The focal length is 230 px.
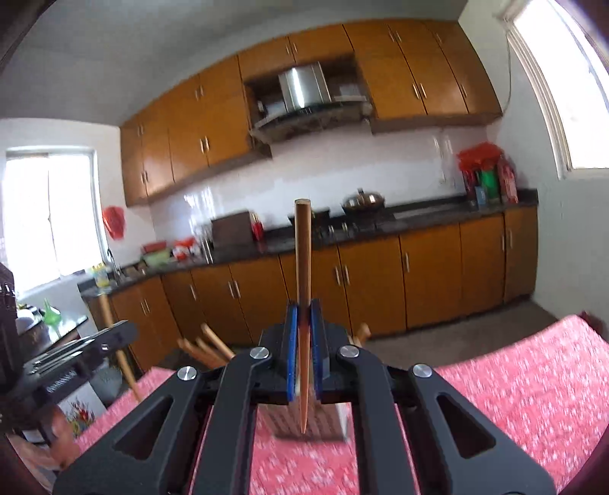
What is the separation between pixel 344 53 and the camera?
1.265 metres

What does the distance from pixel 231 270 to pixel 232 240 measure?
21.43 inches

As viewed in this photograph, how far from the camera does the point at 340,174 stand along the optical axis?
1809 mm

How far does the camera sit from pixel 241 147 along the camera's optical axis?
1.559m

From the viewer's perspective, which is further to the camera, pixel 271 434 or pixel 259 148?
pixel 259 148

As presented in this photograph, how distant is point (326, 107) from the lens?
132.2cm

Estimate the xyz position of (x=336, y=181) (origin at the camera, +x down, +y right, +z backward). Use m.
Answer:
(-0.526, 0.258, -1.826)

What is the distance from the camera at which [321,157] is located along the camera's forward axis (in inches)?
71.44

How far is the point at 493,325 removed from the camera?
3.680 ft

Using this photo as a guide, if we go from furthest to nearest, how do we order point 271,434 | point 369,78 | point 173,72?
point 173,72
point 369,78
point 271,434

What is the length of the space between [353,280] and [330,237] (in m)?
0.301

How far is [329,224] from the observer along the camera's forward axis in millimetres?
1630

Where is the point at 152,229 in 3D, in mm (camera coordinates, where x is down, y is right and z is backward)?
(-204, -1749, -2299)

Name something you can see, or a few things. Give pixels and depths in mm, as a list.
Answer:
- pale slotted holder (327,419): 264 mm

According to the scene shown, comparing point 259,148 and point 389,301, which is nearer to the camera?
point 389,301

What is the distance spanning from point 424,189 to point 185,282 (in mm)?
2036

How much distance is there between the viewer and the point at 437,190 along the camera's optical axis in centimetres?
165.8

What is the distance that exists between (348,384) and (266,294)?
1.511 meters
